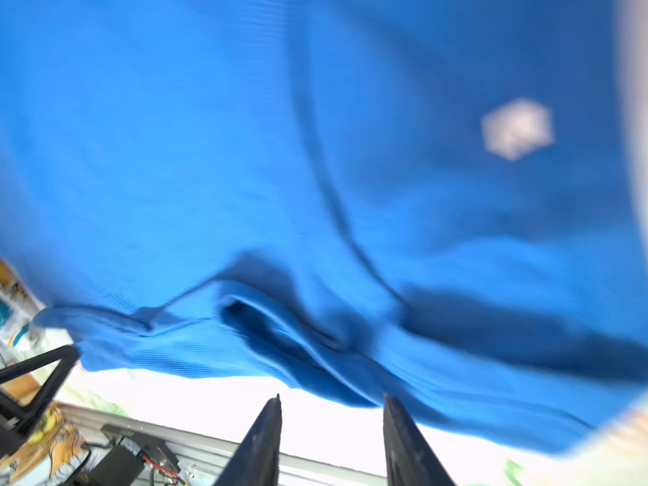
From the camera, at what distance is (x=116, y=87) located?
147mm

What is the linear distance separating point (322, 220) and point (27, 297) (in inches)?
17.98

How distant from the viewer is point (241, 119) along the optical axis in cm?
12.6

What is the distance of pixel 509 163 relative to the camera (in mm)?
98

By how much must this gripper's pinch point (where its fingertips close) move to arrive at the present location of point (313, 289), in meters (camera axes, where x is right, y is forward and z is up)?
(-0.008, 0.058, 0.030)

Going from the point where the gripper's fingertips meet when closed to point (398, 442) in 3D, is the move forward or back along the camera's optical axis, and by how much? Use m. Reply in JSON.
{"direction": "back", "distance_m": 0.025}

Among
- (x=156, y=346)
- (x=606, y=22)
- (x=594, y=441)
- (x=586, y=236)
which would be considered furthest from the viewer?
(x=156, y=346)

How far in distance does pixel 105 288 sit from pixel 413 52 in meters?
0.300

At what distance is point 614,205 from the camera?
9.1 centimetres

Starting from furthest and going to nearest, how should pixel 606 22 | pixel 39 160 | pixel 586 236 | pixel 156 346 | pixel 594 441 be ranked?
pixel 156 346 → pixel 39 160 → pixel 594 441 → pixel 586 236 → pixel 606 22

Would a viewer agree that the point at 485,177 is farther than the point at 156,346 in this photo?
No

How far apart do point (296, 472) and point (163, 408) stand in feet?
0.654

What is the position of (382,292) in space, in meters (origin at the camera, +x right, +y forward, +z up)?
(0.030, 0.137, -0.024)

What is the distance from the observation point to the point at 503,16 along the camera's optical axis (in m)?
0.083

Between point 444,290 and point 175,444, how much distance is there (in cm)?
47.8

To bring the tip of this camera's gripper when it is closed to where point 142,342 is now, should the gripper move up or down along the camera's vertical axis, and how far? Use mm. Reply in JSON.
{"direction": "down", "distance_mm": 30}

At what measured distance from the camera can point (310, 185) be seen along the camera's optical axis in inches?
4.98

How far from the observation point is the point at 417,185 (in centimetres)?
11.1

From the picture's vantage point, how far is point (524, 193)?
9.9 cm

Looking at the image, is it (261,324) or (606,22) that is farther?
(261,324)

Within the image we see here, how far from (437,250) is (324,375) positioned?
99 millimetres

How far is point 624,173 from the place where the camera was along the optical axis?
0.088m

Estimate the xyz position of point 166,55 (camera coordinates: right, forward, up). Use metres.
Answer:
(-0.070, 0.128, 0.078)

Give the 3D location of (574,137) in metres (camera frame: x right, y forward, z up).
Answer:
(0.083, 0.088, 0.033)

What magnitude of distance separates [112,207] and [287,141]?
0.151 metres

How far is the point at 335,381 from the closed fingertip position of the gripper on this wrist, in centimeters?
7.5

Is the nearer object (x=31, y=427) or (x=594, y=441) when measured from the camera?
(x=594, y=441)
